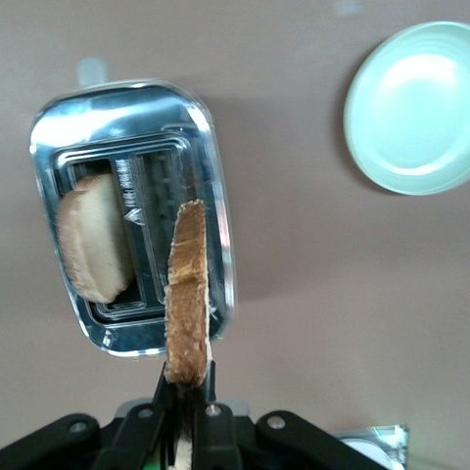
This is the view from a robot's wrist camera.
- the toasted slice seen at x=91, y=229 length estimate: 10 cm
